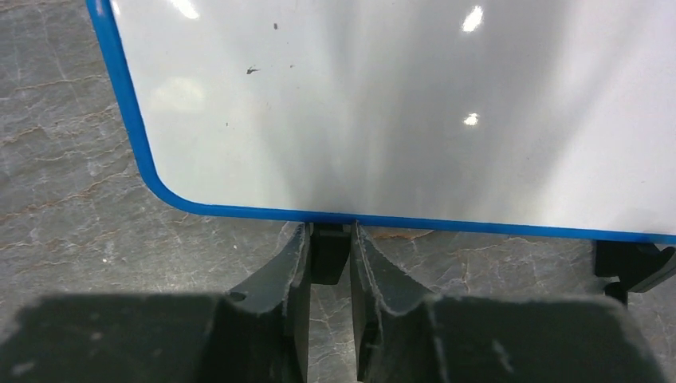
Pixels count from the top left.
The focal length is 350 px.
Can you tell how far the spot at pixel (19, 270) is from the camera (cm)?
about 15.1 cm
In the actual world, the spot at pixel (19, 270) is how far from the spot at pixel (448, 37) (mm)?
about 195 mm
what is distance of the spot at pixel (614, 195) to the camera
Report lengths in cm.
about 13.7 cm
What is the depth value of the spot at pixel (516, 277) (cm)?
about 17.8 cm
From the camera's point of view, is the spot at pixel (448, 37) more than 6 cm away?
yep
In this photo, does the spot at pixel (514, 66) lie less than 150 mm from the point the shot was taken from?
yep
